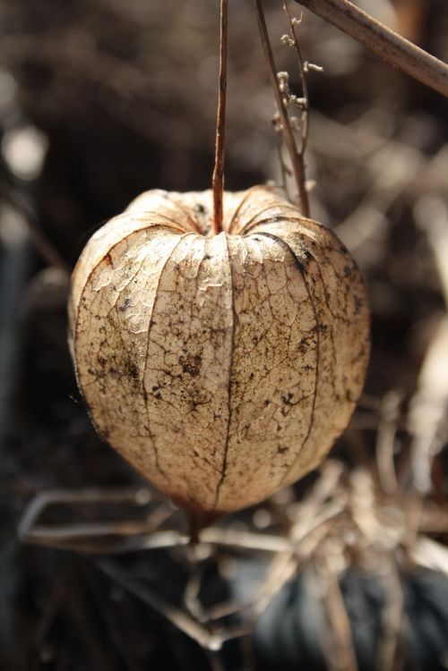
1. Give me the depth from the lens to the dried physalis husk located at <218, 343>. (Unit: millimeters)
119 mm
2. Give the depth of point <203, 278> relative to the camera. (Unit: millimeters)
120 mm
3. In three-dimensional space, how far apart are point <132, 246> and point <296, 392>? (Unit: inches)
0.9 in
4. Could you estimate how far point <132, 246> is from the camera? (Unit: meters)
0.125 m
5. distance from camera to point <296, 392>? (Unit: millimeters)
123 mm
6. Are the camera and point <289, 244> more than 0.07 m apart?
Yes
